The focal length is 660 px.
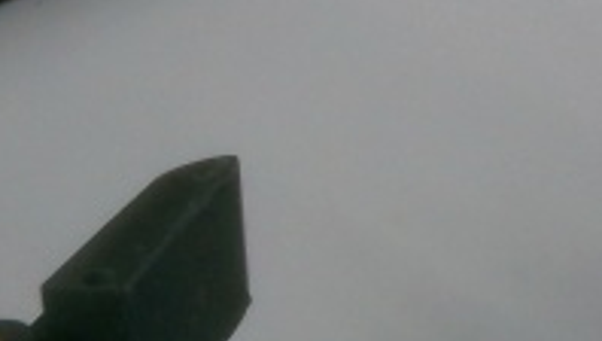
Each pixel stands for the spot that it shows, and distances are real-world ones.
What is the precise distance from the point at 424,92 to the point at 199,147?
9.6 centimetres

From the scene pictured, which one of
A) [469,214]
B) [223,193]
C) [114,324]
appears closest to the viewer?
[114,324]

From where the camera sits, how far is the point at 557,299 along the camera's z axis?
20.2 centimetres

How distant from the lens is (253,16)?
1.111 feet

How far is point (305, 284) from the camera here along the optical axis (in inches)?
8.71

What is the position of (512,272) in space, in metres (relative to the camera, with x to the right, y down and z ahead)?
(0.070, 0.034, 0.212)

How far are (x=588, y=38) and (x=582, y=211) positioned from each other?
0.358 feet

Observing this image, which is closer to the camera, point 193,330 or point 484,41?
point 193,330

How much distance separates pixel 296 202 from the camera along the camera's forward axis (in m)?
0.25

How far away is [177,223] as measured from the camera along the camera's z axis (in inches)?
3.24

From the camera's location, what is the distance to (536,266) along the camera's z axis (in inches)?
8.33

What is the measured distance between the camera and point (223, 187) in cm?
9.4

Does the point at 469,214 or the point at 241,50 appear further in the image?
the point at 241,50

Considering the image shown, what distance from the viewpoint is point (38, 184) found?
0.894ft

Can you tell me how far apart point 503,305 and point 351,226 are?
0.198ft

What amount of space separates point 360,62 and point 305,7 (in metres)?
0.06

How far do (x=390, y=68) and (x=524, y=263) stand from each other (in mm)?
118

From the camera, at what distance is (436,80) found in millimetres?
286

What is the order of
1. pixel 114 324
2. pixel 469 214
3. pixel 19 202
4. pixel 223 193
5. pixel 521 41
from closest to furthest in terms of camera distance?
pixel 114 324
pixel 223 193
pixel 469 214
pixel 19 202
pixel 521 41

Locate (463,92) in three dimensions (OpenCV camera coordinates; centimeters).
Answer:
(7.0, -3.4, 27.8)

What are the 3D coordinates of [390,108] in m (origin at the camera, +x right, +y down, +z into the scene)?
(0.038, -0.026, 0.277)

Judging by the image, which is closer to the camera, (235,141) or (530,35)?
(235,141)

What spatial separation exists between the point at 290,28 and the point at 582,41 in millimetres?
141
